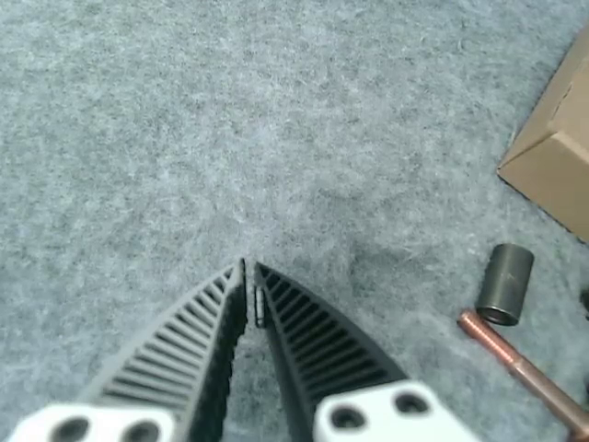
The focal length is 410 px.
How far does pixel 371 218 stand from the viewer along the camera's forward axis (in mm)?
177

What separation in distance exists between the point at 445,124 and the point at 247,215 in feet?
0.35

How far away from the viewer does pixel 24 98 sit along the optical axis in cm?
16.9

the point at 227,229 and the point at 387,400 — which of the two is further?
the point at 227,229

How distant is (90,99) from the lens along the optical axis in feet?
0.57

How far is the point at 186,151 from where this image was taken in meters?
0.17

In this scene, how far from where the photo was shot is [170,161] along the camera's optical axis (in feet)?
0.56

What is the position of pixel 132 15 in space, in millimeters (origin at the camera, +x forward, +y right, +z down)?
(189, -73, -95)

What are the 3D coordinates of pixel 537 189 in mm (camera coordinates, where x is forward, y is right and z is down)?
(191, 112, -16)

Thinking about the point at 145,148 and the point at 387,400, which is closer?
the point at 387,400

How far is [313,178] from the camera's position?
176 mm

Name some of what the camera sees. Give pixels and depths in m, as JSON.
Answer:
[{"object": "bolt", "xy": [525, 374], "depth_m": 0.161}]

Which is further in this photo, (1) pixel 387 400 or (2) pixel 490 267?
(2) pixel 490 267

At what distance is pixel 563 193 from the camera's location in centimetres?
18.4

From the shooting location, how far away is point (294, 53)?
0.20 metres

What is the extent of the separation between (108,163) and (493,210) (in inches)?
6.59

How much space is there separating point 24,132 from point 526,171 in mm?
214

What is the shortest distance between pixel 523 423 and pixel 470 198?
9.3 cm
